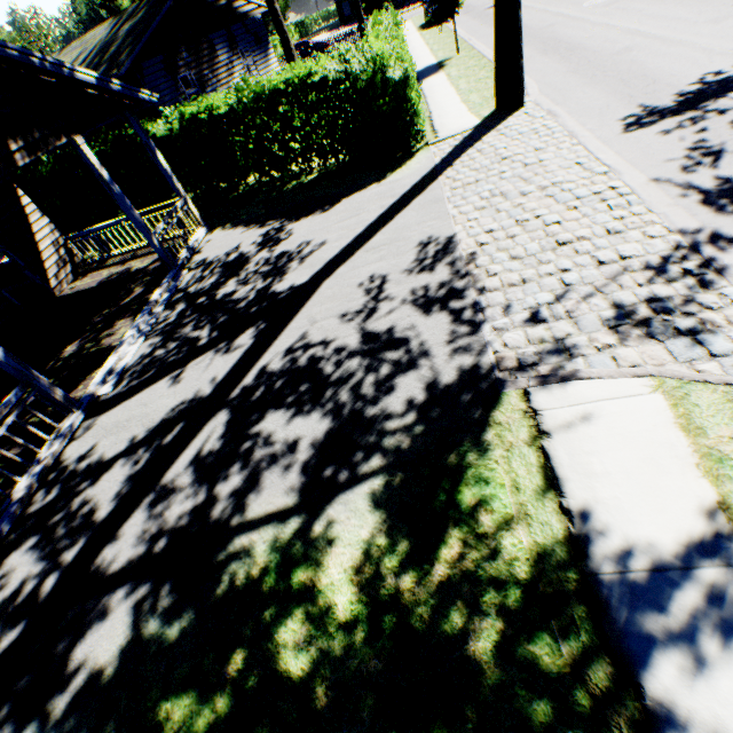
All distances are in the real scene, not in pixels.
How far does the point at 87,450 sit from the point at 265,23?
277ft

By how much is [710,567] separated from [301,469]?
4.15 m

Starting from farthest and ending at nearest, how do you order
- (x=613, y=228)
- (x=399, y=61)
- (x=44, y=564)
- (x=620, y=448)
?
(x=399, y=61), (x=613, y=228), (x=44, y=564), (x=620, y=448)

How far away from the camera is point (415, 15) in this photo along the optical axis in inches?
1515

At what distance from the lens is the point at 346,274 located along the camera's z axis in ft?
25.9

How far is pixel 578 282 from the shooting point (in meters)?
5.61

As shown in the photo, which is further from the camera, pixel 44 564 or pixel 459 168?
pixel 459 168

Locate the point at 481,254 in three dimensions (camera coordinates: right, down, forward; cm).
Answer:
(217, -210, 690)

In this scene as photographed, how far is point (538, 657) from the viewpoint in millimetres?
3002

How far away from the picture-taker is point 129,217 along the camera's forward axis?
9.37 meters

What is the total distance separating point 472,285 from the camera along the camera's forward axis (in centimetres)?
640

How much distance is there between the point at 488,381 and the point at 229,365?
4.67 meters

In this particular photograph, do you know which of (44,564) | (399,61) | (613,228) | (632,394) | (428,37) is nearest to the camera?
(632,394)

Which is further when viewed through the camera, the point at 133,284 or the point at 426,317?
the point at 133,284

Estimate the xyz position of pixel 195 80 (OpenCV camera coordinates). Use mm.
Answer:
(-9074, -15143, 19422)

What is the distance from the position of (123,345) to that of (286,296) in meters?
3.93

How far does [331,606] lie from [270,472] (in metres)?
1.89

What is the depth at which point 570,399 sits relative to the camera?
171 inches

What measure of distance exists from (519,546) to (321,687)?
222 centimetres

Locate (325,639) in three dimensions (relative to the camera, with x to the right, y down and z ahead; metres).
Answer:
(-0.39, 2.63, 3.52)

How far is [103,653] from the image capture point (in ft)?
13.3

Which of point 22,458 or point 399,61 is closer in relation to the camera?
point 22,458

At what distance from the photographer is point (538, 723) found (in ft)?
9.06
